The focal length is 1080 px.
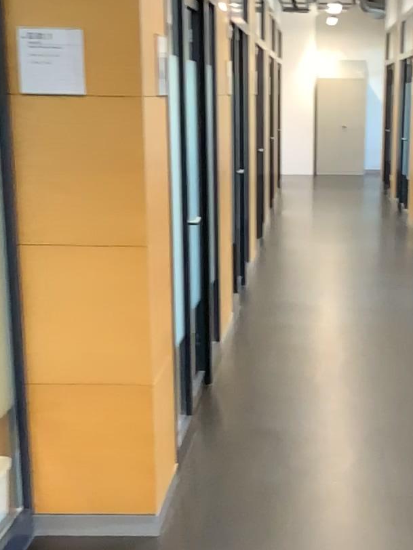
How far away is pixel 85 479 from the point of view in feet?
13.0

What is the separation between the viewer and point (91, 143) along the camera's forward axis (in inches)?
147

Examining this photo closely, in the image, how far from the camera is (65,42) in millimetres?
3689

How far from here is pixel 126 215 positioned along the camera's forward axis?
12.4 ft

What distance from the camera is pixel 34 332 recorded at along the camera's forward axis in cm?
387
